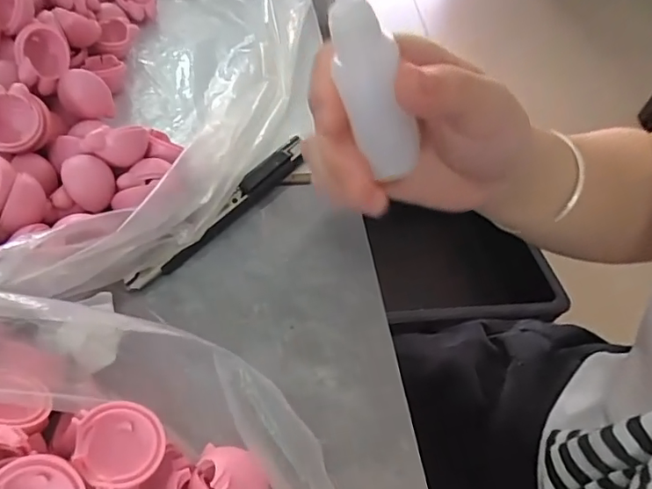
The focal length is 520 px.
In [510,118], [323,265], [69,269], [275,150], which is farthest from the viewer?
[275,150]

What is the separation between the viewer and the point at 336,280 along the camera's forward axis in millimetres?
267

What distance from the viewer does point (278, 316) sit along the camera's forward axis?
24.8 centimetres

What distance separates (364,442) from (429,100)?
5.40 inches

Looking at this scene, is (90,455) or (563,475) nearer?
(90,455)

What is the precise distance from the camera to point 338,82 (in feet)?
0.64

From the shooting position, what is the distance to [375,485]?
0.21 metres

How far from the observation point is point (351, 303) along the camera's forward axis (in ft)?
0.85

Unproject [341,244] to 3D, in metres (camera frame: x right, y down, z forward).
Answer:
(0.005, 0.001, 0.287)

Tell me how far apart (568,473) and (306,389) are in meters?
0.15

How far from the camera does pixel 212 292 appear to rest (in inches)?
9.75

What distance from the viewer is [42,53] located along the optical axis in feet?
0.86

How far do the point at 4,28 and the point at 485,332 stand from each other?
16.40 inches

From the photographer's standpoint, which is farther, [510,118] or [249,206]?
[249,206]

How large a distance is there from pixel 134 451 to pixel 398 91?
0.16 metres

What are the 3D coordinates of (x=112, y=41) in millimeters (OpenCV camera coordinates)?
(-140, -131, 324)

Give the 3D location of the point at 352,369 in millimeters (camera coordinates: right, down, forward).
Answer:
(10, 57, 238)

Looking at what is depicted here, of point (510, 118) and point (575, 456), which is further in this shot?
point (575, 456)

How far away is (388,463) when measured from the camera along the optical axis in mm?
217

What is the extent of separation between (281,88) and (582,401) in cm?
27.5

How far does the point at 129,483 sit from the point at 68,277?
0.288 feet

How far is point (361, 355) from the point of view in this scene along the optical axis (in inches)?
9.54

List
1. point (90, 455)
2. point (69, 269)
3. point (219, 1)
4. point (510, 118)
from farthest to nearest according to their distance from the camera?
point (219, 1)
point (510, 118)
point (69, 269)
point (90, 455)
